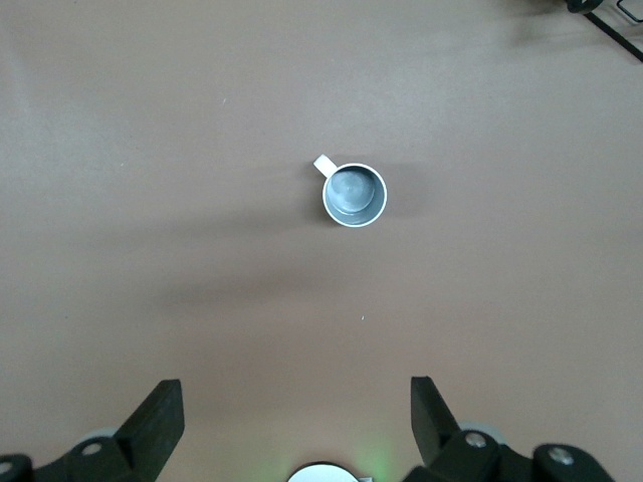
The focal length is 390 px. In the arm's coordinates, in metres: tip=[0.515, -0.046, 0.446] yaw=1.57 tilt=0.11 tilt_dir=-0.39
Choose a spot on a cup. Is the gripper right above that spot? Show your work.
Cup: at (354, 193)
Going straight down, the gripper lands at: (325, 218)
Offset right in the image ≈ 0.044 m
Offset up in the image ≈ 0.039 m
Image right, in the arm's axes = (cos(yaw), sin(yaw)) = (cos(1.57), sin(1.57)) = (0.001, 1.000)
Image up, in the arm's axes = (-sin(yaw), cos(yaw)) = (-1.000, 0.001)
Move = offset right × image right + offset up × image up = 0.044 × (0.001, 1.000) + 0.039 × (-1.000, 0.001) = (-0.039, 0.044) m
Goal = tip + move = (0.515, -0.046) + (-0.039, 0.044) = (0.476, -0.002) m
Length of the move = √((-0.039)² + 0.044²) = 0.059 m
Lined up (within 0.02 m)? 0.059 ≥ 0.02, so no
